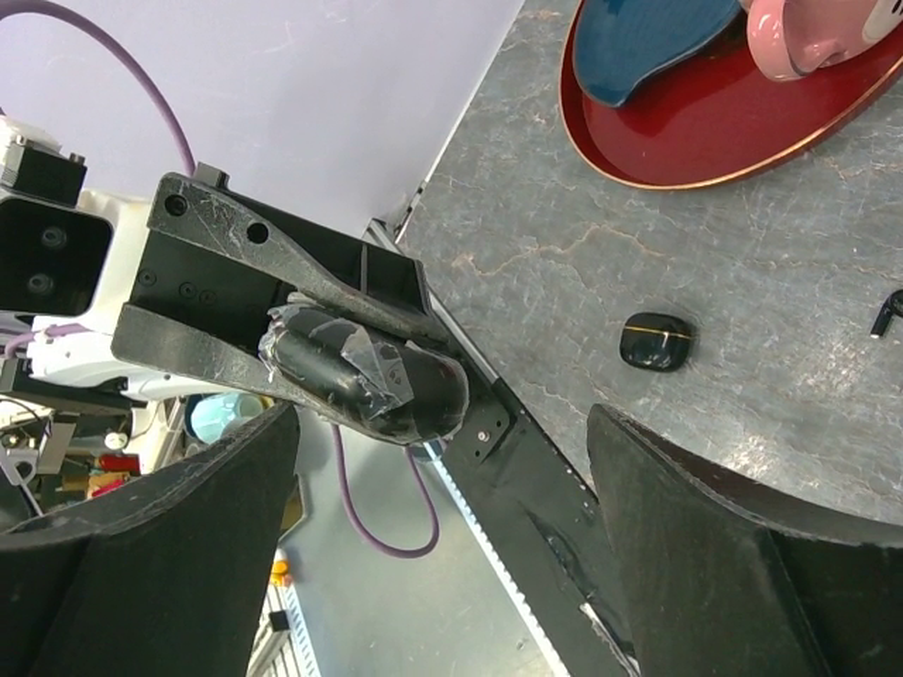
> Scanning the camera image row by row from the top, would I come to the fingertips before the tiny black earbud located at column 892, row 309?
No.
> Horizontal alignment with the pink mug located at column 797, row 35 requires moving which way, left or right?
Right.
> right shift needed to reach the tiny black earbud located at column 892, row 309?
Yes.
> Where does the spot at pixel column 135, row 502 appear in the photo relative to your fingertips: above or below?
Below.
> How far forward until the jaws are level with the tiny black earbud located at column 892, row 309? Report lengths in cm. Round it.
14cm.
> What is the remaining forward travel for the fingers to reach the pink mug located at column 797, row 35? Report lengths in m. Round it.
0.25m.
